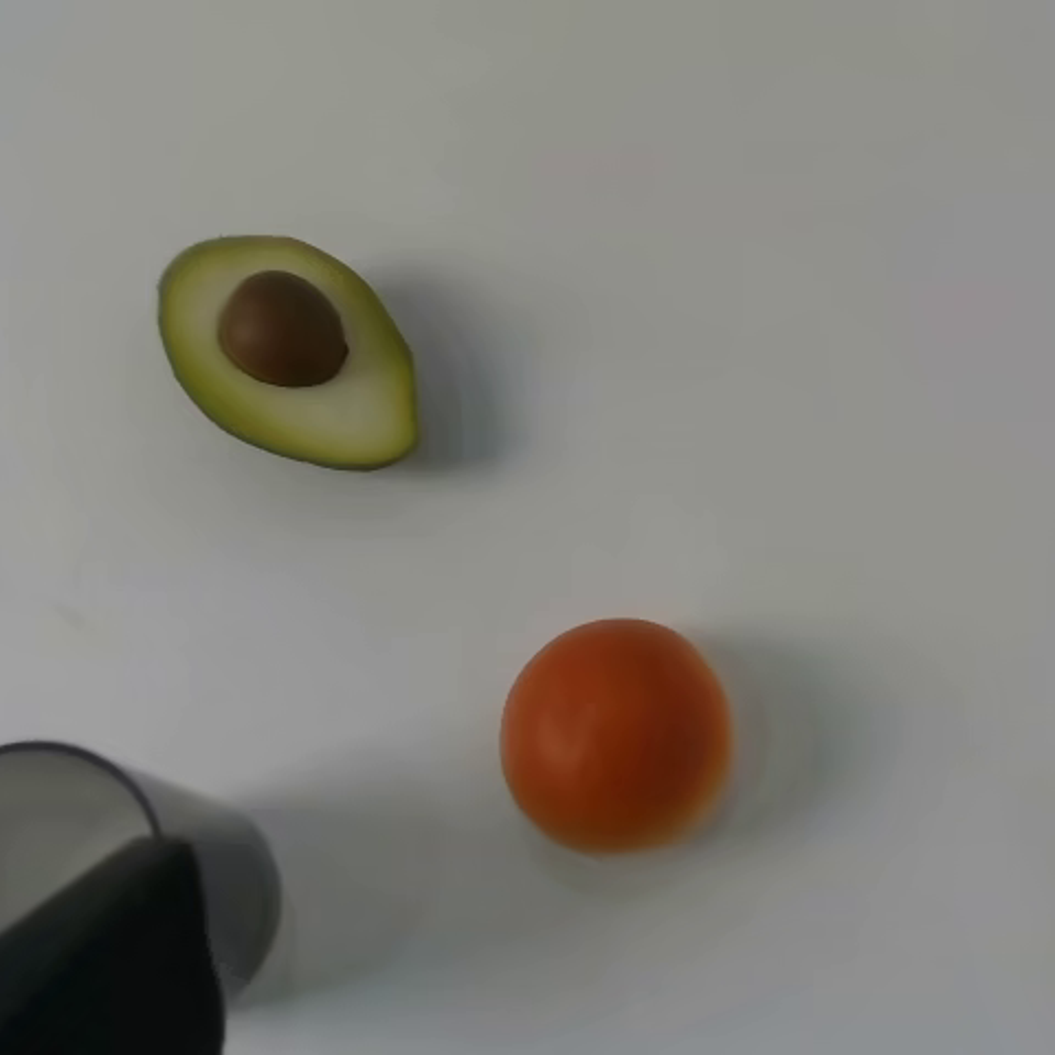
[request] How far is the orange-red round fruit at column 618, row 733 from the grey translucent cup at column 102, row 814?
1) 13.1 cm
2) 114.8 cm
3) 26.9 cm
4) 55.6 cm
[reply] 1) 13.1 cm
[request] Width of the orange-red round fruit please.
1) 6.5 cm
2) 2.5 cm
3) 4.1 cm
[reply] 1) 6.5 cm
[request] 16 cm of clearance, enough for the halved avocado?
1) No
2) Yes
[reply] 2) Yes
